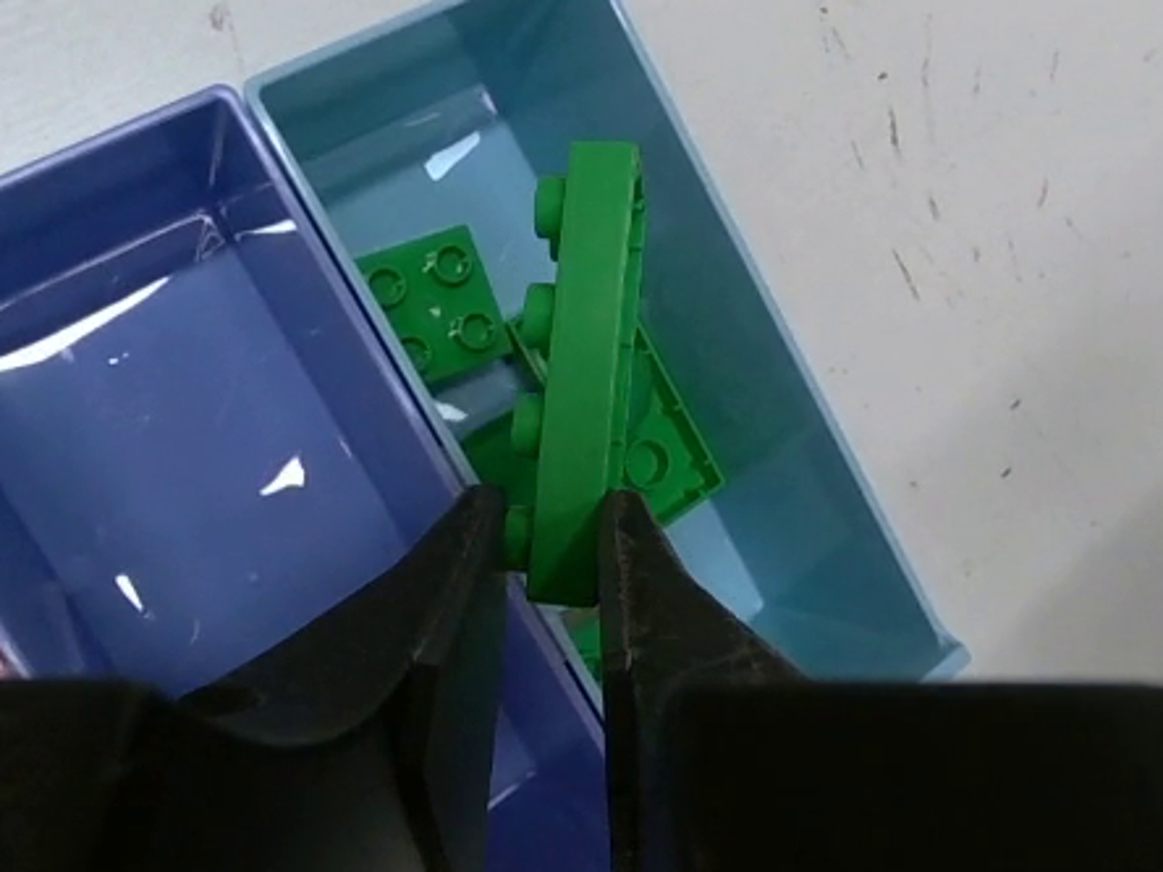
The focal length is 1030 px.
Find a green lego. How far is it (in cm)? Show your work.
Pixel: (433, 289)
Opposite edges: (411, 243), (465, 373)
Size in the image = √((465 - 411)² + (373 - 243)²) = 141 px
Actual size ≈ 3.2 cm
Depth = focal length · actual size / size in the image = 1030 · 3.2 / 141 = 23.4 cm
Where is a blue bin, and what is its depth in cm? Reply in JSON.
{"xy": [415, 127], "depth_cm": 25.1}
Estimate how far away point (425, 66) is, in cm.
21.6
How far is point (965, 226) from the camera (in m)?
0.321
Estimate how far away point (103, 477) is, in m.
0.221
